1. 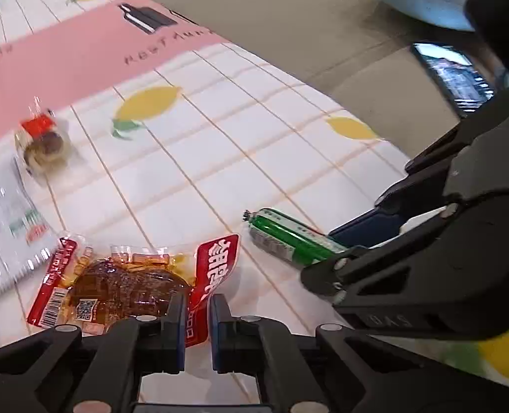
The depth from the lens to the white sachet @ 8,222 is 0.226 metres.
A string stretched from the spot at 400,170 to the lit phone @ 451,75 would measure 0.187 metres.
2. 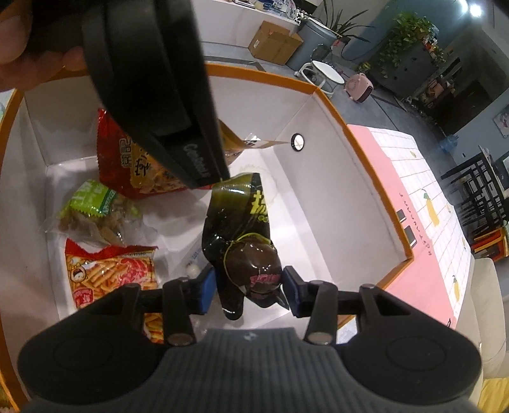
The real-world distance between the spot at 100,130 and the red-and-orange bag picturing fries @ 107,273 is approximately 0.117 metres.
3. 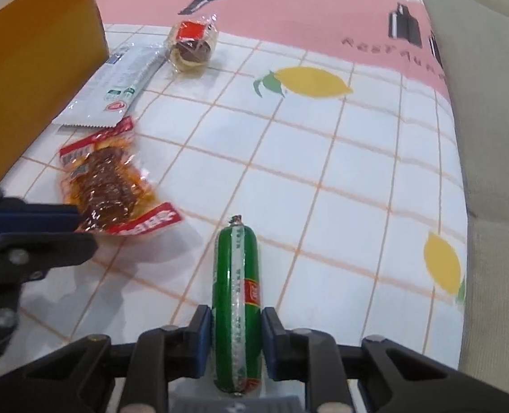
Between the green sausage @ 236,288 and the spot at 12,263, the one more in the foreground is the spot at 12,263.
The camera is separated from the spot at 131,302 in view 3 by 0.166 metres.
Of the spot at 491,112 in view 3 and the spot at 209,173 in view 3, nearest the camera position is the spot at 209,173 in view 3.
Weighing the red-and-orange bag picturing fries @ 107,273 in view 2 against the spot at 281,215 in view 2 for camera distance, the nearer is the red-and-orange bag picturing fries @ 107,273 in view 2.
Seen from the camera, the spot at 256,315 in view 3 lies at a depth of 0.130 metres.
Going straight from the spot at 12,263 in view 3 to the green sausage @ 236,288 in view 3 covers 0.087 metres.
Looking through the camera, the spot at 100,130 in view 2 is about 0.164 metres away.
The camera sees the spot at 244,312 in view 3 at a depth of 0.129 metres.
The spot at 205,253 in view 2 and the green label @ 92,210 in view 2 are 0.092 metres apart.
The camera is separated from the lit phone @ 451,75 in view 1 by 0.360 metres.
